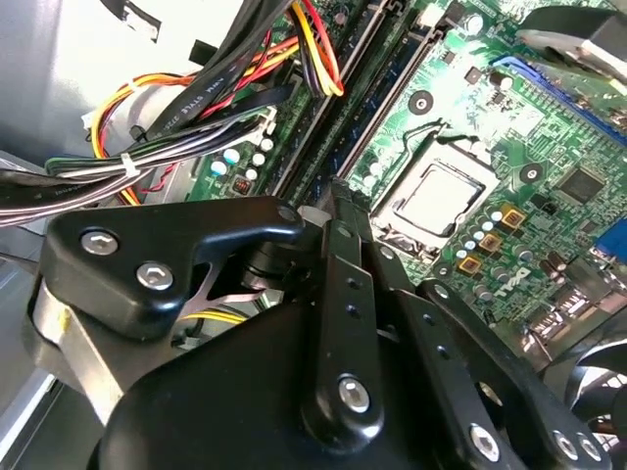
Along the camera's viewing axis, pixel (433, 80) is 180 millimetres out.
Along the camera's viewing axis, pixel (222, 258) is 98 millimetres out.
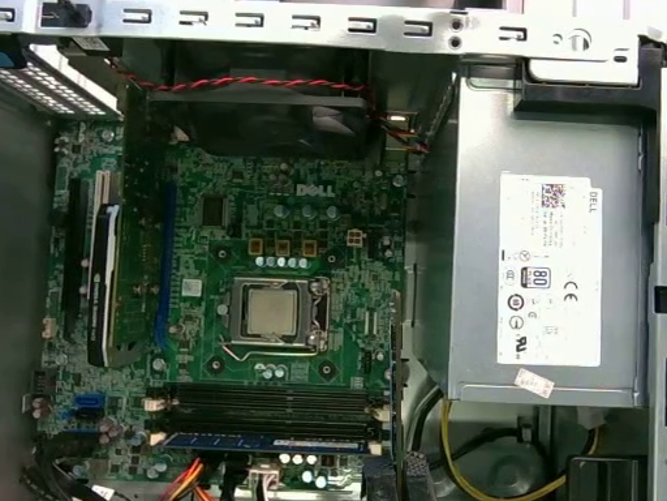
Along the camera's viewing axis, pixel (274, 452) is 338 millimetres out.
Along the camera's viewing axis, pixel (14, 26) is 210 millimetres out.
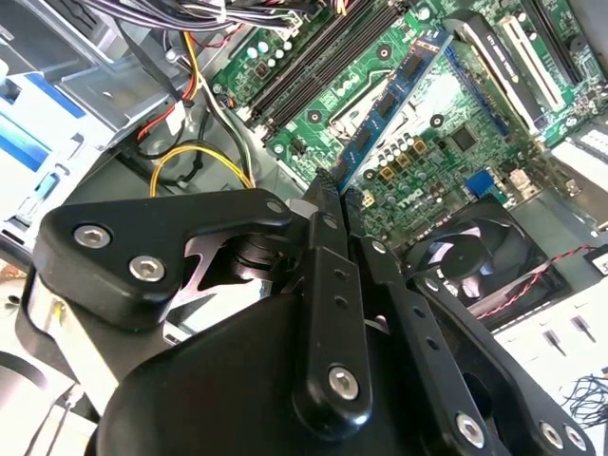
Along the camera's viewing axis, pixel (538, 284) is 237 millimetres out.
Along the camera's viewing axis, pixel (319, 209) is 133 millimetres out.
